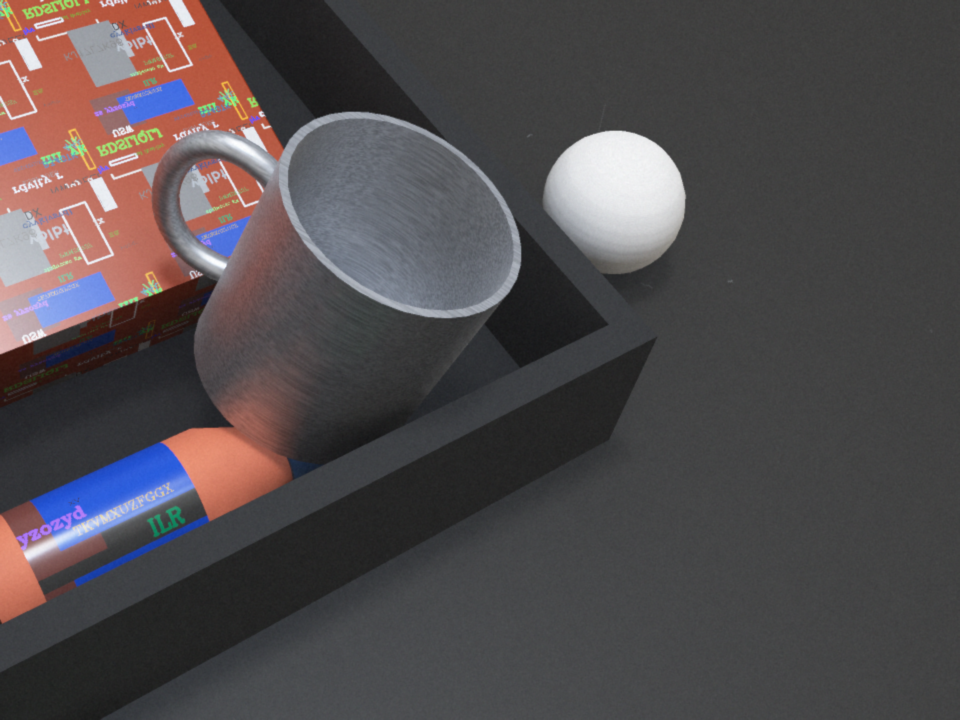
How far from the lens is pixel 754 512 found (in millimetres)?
516

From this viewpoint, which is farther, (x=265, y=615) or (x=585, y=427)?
(x=585, y=427)

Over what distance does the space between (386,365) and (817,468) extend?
231 millimetres

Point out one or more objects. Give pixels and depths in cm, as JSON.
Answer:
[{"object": "ball", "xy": [616, 200], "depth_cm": 53.2}, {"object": "bottle", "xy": [130, 511], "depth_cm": 41.4}]

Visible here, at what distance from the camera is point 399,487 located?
0.424 m

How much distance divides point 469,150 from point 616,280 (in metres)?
0.113

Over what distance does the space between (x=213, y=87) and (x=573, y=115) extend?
0.728 ft

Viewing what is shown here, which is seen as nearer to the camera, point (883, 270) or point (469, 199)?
point (469, 199)

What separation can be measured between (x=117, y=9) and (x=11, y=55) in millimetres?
48

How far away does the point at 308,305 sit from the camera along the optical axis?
15.22 inches

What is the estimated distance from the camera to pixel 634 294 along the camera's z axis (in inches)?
22.78

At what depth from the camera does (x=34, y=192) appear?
0.455 m

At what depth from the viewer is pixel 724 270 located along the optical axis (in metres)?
0.598

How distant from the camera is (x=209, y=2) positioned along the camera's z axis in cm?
64.8

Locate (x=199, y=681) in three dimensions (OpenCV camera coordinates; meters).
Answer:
(-0.101, 0.116, 0.433)

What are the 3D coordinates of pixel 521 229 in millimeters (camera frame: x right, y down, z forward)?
(17, -53, 491)

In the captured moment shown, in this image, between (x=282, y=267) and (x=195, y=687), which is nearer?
(x=282, y=267)

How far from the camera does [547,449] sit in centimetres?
48.7
